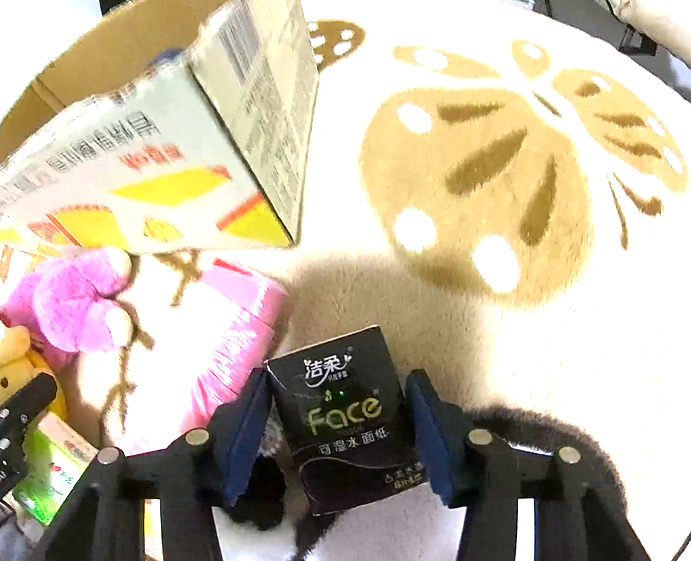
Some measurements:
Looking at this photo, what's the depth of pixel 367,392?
0.108 metres
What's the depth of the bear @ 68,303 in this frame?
0.125 metres
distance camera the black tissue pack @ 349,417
0.105 metres
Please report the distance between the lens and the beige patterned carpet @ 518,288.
0.140 metres
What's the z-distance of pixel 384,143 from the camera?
0.174 metres
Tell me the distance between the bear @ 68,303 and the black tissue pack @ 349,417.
0.161 metres
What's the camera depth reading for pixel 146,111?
0.065 metres
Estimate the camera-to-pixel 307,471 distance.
0.098 metres
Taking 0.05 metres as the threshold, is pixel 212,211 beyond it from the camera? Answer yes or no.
Yes
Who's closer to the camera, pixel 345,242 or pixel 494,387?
Pixel 494,387
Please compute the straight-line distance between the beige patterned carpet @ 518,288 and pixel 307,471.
0.126 metres
